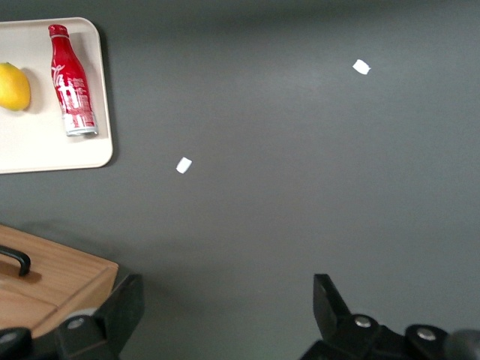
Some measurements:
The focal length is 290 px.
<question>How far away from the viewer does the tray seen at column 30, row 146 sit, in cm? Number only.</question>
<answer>54.5</answer>
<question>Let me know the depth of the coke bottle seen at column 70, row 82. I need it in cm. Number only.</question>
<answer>49.6</answer>
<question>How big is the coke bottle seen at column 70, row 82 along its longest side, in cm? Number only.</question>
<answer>18.8</answer>
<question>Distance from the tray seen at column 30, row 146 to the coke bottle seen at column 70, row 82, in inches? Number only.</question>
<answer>6.2</answer>
